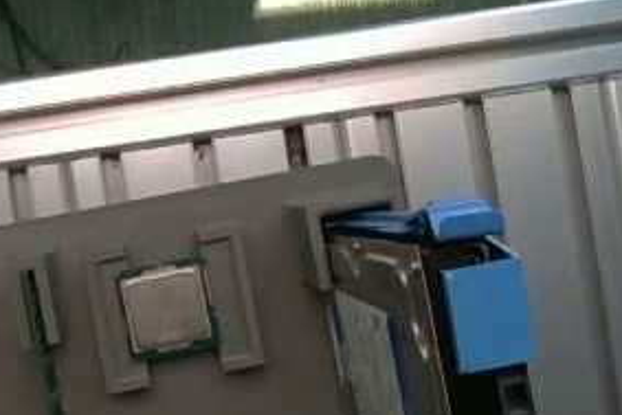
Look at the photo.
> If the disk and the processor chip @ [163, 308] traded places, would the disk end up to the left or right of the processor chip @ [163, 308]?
Left
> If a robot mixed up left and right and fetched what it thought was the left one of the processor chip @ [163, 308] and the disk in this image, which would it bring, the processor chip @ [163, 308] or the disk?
The disk
